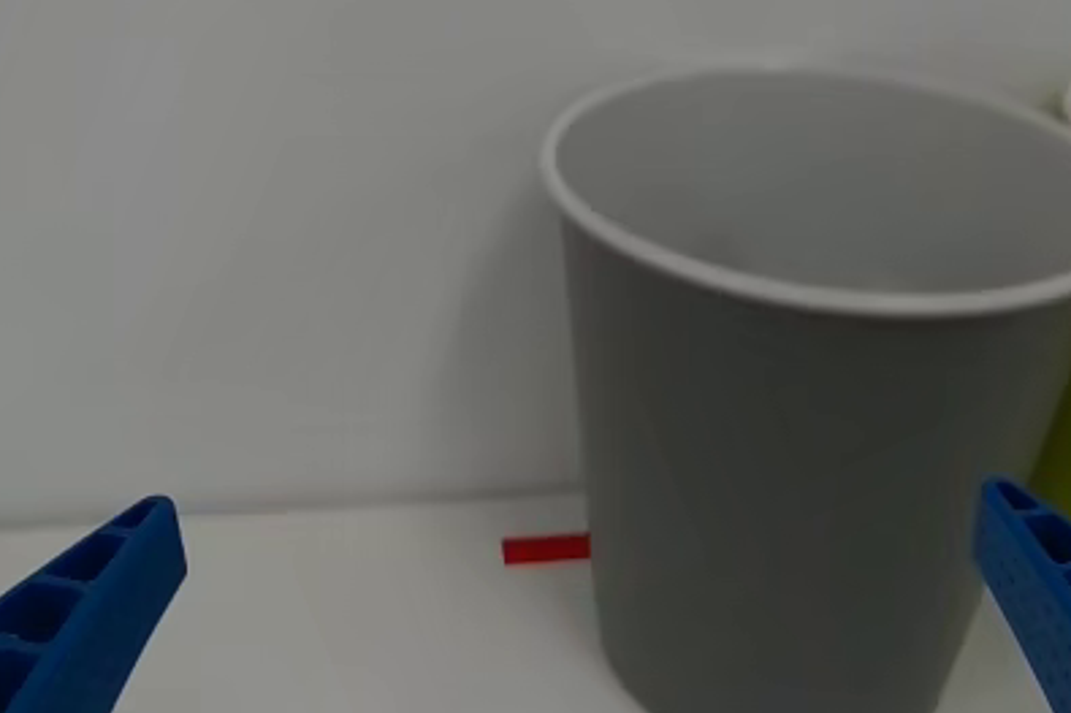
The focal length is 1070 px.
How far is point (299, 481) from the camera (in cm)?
54.2
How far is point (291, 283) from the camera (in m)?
0.493
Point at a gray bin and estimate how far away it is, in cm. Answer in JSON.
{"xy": [795, 364], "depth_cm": 30.8}
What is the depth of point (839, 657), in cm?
38.0
